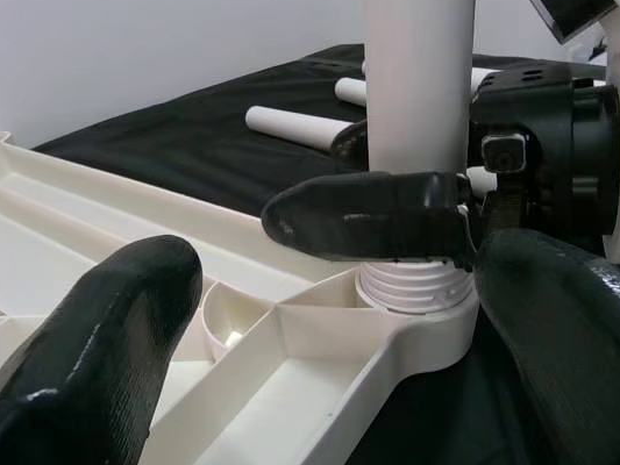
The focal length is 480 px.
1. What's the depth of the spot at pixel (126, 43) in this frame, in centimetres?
55.3 cm.
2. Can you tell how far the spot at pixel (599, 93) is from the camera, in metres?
0.133 m.
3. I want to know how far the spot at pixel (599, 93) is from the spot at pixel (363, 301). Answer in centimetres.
10.7 cm.
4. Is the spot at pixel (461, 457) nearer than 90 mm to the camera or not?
Nope.
